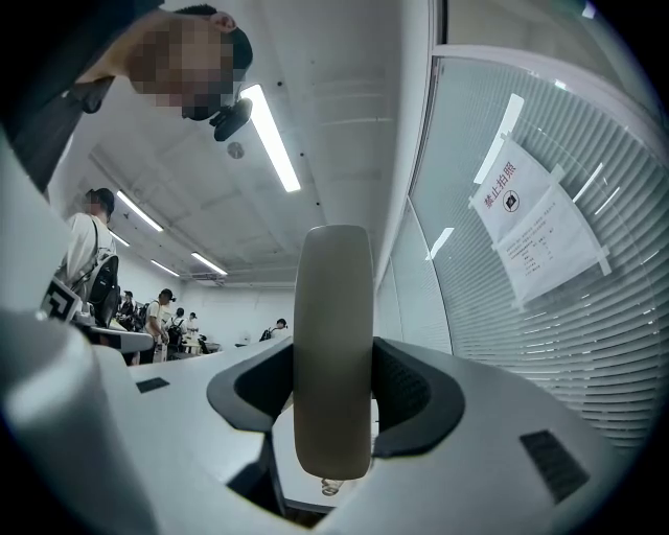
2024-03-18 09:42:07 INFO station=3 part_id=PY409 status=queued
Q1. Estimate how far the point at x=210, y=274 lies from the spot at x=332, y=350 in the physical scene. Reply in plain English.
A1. Around 6.19 meters.

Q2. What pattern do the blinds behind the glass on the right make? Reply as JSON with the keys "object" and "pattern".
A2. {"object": "blinds", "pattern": "horizontal stripes"}

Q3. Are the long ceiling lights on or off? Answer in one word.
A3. On

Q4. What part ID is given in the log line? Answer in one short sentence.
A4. The part ID is PY409.

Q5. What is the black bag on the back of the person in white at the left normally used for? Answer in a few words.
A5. Carrying personal belongings

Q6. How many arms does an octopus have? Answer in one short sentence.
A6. An octopus has eight arms.

